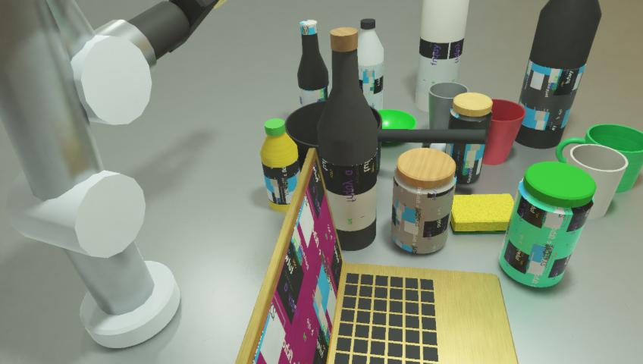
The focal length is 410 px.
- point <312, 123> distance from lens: 0.79m
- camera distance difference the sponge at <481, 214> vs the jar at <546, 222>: 0.14m
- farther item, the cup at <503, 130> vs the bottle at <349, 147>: The cup
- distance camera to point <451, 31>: 0.80m
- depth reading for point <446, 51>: 0.82m
